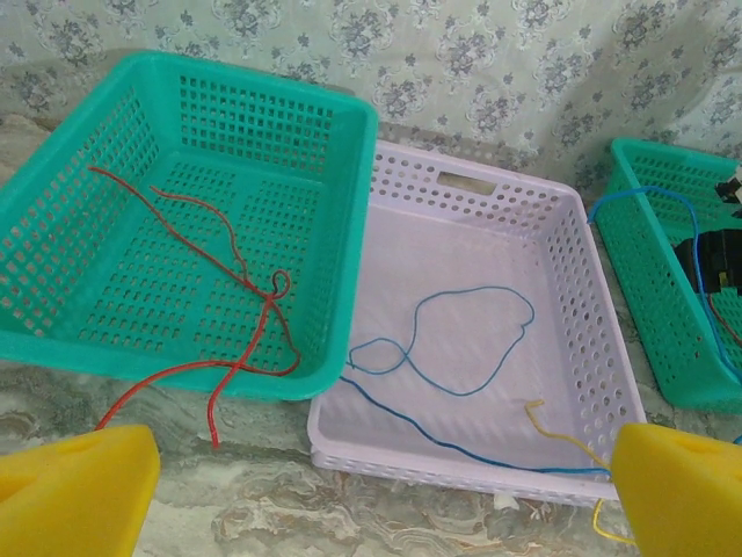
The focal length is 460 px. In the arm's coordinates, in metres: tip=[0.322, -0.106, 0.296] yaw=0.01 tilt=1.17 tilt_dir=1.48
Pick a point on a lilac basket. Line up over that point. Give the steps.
Lilac basket: at (463, 470)
Where the gripper would land: below the image
Offset right in the image ≈ 0.099 m
Offset up in the image ≈ 0.064 m
Image right, in the arm's axes = (cos(yaw), sin(yaw)) = (cos(0.01), sin(0.01)) = (1.000, 0.010)
Image up, in the arm's axes = (-sin(yaw), cos(yaw)) = (-0.010, 1.000)
Move = offset right * image right + offset up * image up = 0.099 * (1.000, 0.010) + 0.064 * (-0.010, 1.000) = (0.098, 0.065) m
Goal = tip + move = (0.322, -0.106) + (0.098, 0.065) = (0.420, -0.041) m
Distance to move = sqrt(0.098^2 + 0.065^2) = 0.118 m
Already lined up (within 0.02 m)? 0.118 >= 0.02, so no
